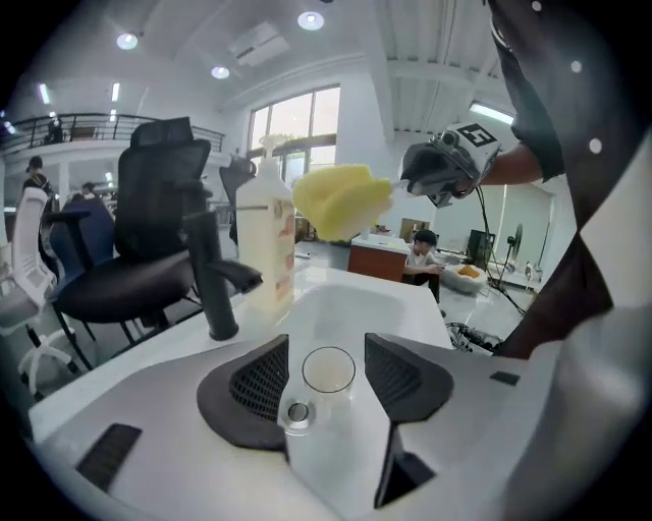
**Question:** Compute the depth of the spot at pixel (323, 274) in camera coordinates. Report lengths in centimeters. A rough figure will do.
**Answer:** 44

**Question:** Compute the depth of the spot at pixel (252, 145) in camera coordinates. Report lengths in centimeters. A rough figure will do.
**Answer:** 431

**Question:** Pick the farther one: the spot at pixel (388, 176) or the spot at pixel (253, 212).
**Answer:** spot at pixel (388, 176)

